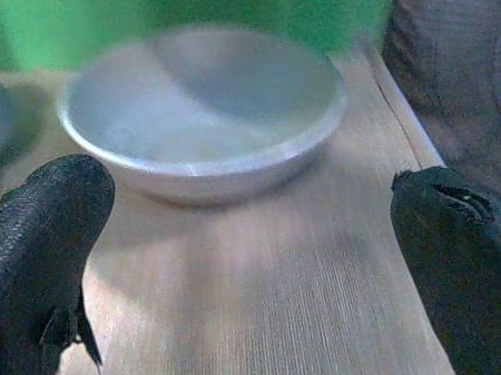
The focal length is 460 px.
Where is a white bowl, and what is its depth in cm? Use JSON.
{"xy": [203, 117], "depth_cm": 31.6}
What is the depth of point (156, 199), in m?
0.27
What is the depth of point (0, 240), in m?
0.07
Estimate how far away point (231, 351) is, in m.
0.20
